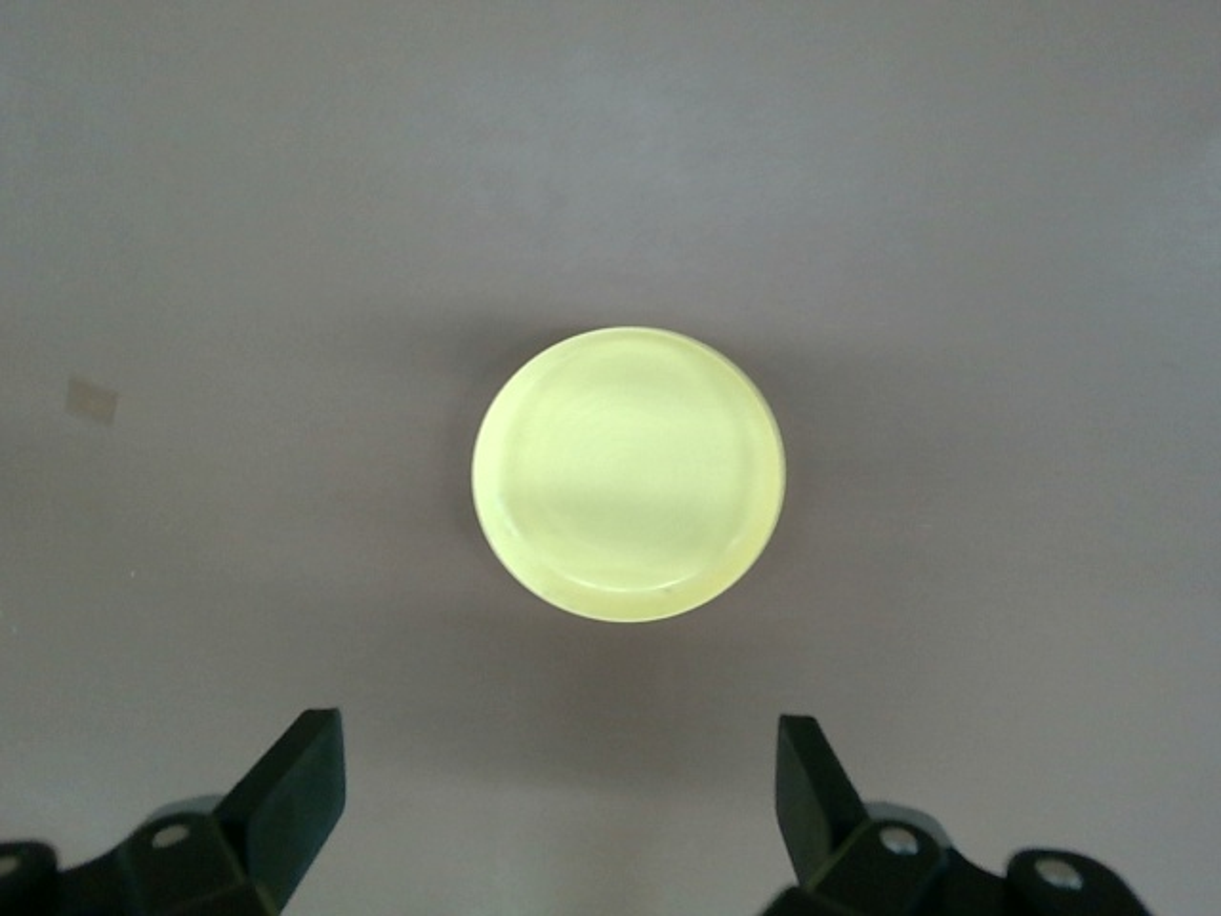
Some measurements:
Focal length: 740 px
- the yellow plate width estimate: 186 mm
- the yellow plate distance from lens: 453 mm
